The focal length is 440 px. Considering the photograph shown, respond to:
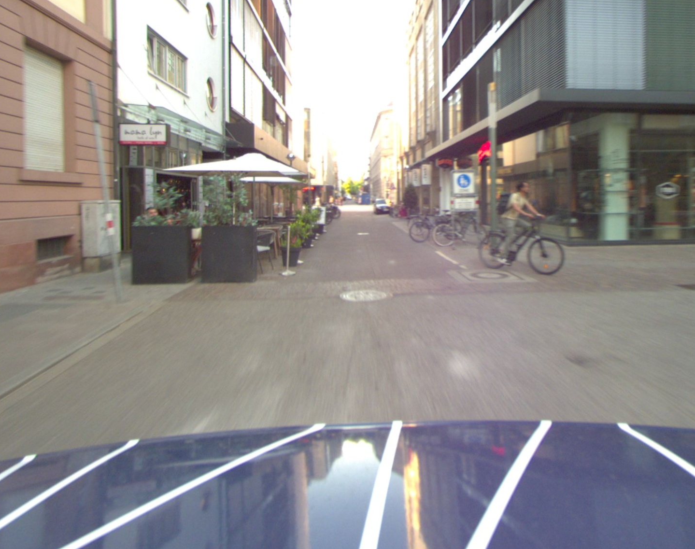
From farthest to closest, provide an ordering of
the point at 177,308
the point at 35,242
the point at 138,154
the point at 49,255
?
the point at 138,154, the point at 49,255, the point at 35,242, the point at 177,308

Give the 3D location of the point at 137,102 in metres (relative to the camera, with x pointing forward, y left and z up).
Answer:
(11.19, 5.19, 4.35)

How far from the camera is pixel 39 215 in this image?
8149 mm

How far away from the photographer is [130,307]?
23.0 feet

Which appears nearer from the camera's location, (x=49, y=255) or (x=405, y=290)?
(x=405, y=290)

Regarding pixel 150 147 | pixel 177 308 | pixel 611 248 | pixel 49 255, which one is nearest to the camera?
pixel 177 308

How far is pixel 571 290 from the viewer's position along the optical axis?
7257 millimetres

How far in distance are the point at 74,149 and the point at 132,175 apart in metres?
4.42

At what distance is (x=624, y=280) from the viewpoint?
795 centimetres

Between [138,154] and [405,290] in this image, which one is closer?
[405,290]

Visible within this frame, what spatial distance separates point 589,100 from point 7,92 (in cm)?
1185

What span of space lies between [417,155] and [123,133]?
31.5m

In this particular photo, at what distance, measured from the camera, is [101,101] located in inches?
378

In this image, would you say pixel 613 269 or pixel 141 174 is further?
pixel 141 174

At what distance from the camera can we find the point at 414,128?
40.9 m

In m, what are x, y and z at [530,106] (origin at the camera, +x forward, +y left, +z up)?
(10.51, -4.84, 4.36)

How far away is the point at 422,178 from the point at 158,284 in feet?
95.3

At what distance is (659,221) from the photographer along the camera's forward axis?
1276 centimetres

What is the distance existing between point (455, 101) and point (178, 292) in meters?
20.3

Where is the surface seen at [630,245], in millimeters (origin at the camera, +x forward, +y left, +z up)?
(11365, -7897, 778)

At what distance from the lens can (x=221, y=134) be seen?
18084mm

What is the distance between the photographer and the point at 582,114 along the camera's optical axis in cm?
1072

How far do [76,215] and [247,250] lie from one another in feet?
12.5
